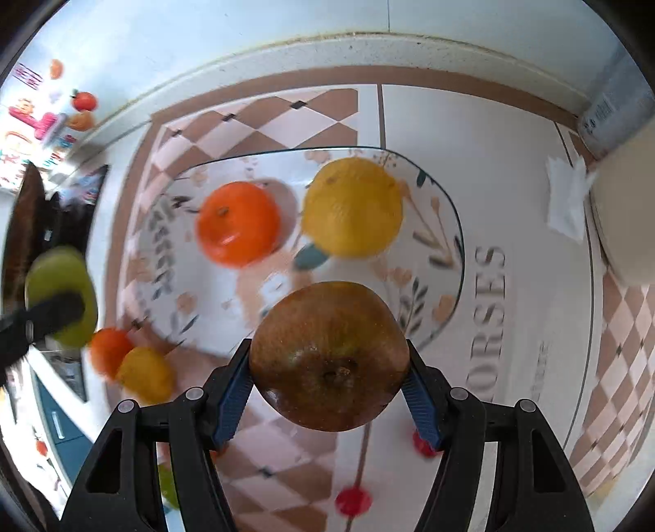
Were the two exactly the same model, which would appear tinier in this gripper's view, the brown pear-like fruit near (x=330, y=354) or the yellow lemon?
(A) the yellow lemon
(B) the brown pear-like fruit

A

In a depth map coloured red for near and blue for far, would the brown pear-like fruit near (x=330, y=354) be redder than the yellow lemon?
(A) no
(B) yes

B

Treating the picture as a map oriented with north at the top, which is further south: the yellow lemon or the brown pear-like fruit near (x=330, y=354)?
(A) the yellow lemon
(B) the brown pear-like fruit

B

